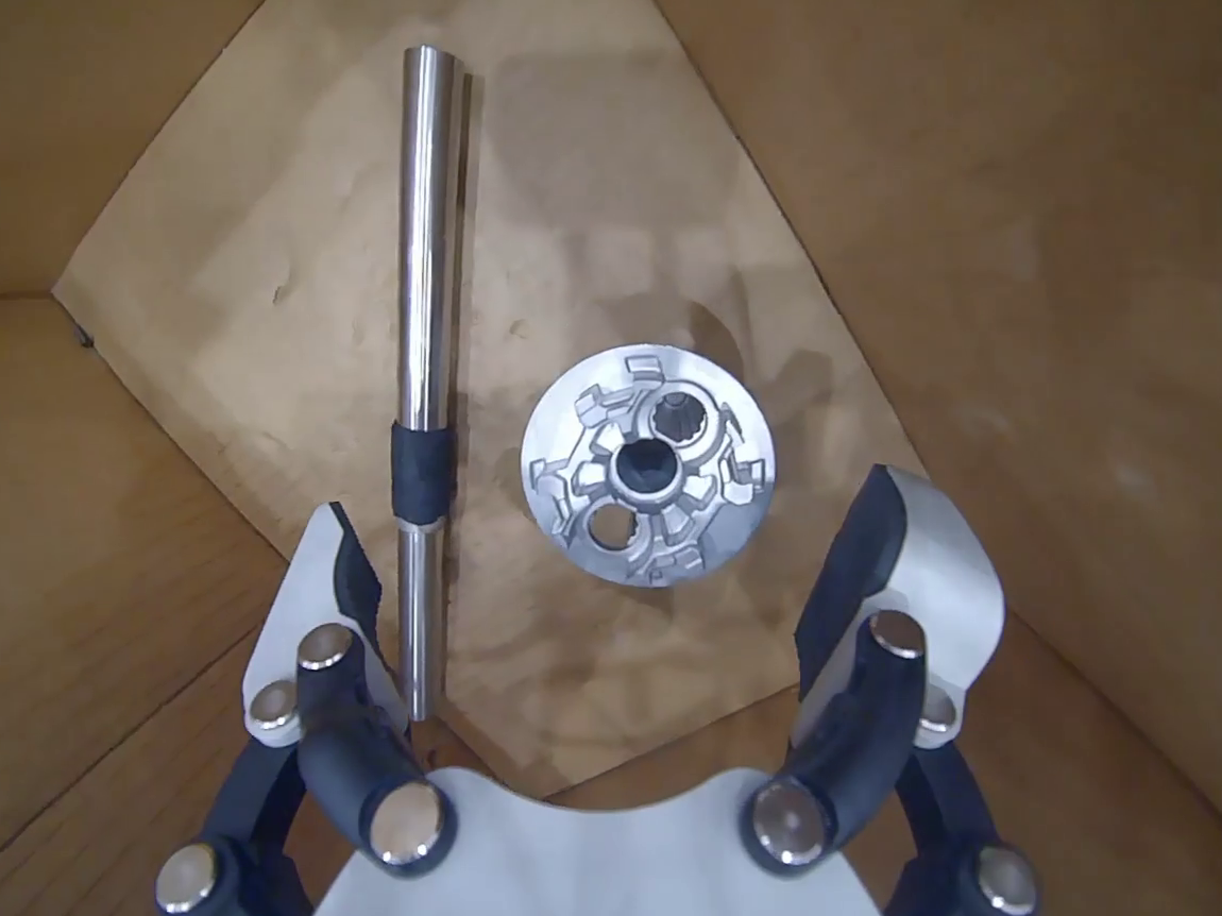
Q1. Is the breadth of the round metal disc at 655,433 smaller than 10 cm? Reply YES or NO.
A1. YES

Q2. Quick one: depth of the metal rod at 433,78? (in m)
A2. 0.133 m

